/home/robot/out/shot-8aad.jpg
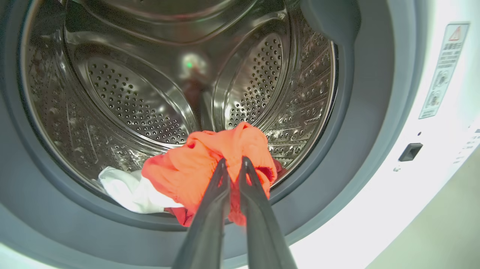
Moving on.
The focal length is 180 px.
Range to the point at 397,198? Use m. ~0.210 m
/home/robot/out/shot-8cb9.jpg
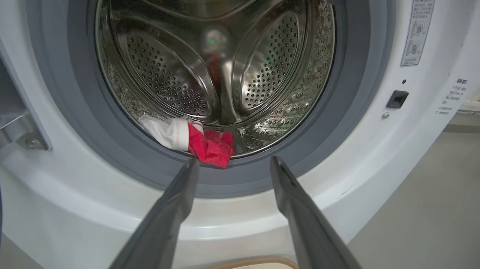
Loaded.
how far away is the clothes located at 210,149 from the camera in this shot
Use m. ~0.289 m
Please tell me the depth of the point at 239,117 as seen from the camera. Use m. ~0.573 m
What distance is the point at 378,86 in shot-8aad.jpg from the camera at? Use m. ~0.139 m
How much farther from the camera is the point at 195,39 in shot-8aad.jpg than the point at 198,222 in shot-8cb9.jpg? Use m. 0.074 m
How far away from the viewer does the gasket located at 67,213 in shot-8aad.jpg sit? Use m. ~0.151 m
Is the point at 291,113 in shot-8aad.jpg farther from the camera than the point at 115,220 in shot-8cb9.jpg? yes
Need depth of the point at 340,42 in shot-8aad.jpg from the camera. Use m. ~0.151 m
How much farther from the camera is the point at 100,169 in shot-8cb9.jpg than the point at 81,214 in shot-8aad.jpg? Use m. 0.033 m
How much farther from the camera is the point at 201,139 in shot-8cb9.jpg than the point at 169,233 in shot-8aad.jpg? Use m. 0.068 m
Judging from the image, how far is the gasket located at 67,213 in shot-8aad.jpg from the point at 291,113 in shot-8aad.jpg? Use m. ~0.410 m
